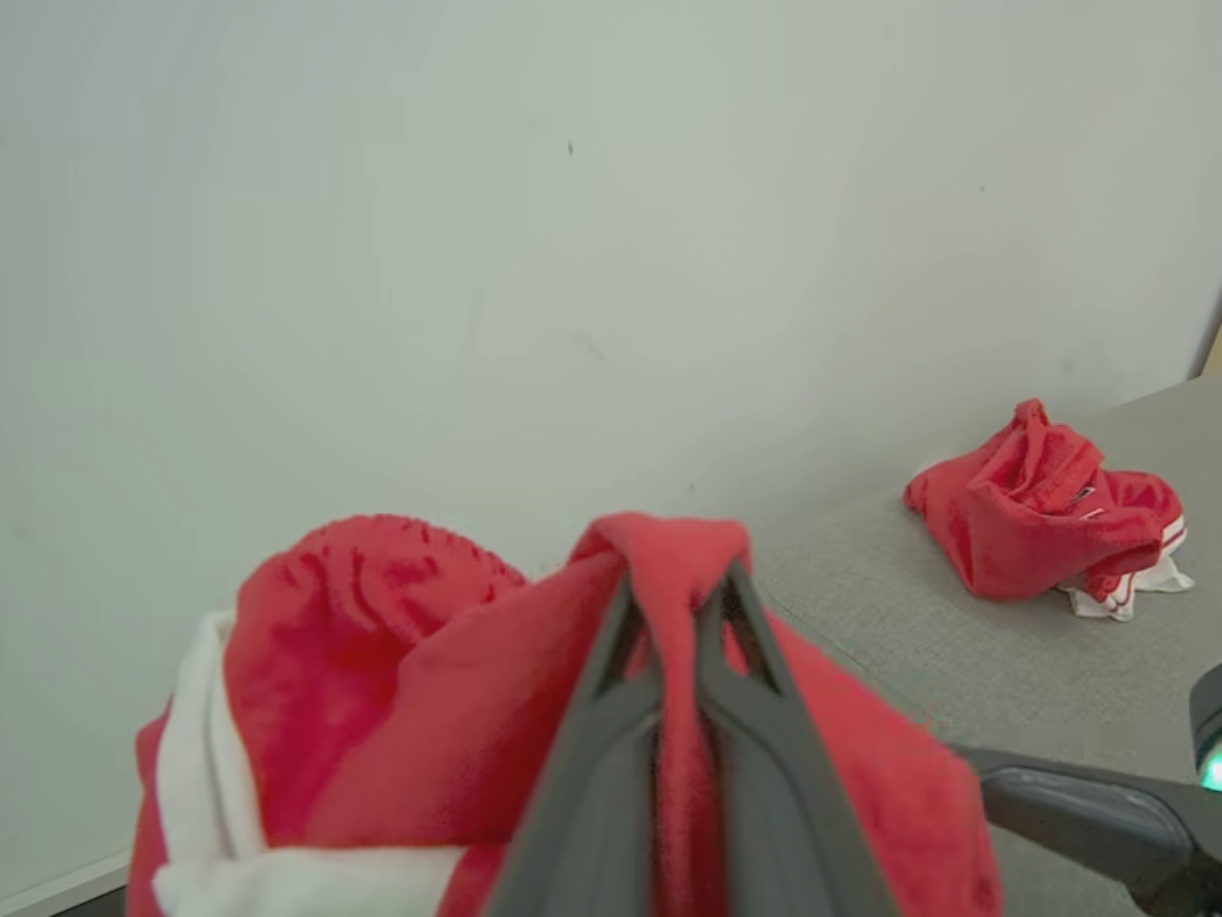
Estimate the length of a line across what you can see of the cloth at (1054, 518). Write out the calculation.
True size ~ 15.6 cm
Edge pixels: (994, 435), (1127, 618)
Apparent size = sqrt((1127 - 994)**2 + (618 - 435)**2) = 226 px
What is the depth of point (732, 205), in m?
0.75
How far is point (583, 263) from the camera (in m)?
0.68
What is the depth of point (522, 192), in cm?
62.1
